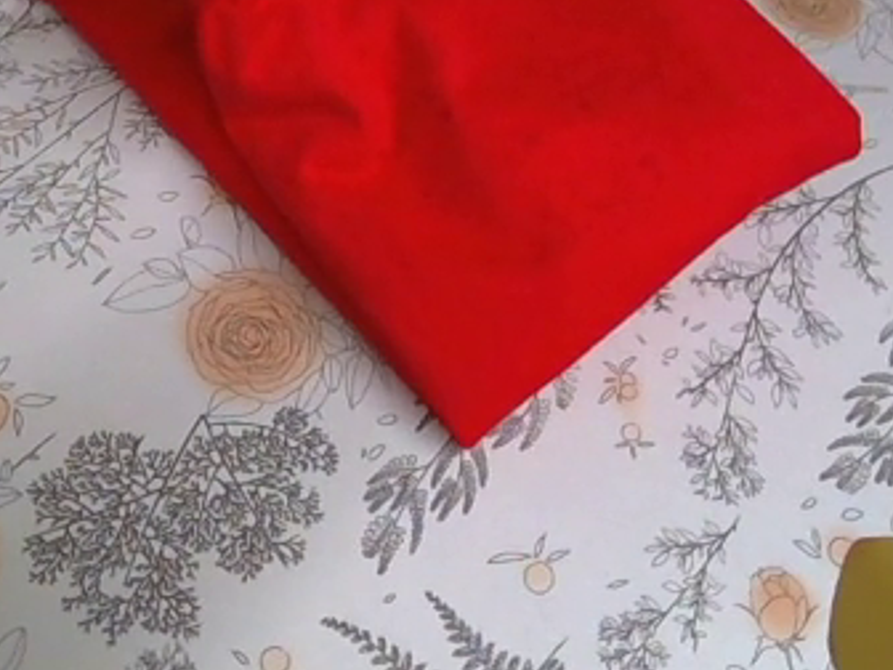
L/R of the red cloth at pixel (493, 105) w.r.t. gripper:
right
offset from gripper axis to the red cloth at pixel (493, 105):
right 53 mm, down 29 mm
